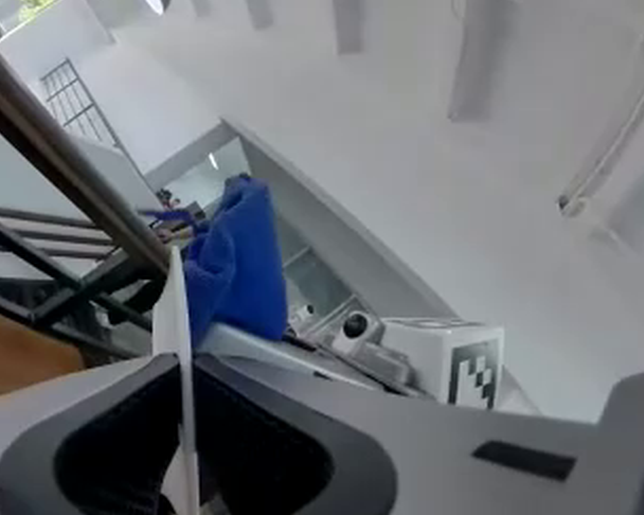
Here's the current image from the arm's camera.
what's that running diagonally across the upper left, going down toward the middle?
it's a dark metal rail or bar.
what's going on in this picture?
it's a tilted view from a gripper's camera of a white-walled room, with a metal railing on the left and a few items, including something blue and fuzzy, just beyond the gripper.
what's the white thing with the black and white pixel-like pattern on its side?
a box with a printed marker
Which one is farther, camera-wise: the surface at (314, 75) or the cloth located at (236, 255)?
the surface at (314, 75)
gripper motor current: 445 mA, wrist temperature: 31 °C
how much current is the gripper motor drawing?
the gripper motor is drawing 445 mA.
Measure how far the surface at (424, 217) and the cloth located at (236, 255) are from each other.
8.5 ft
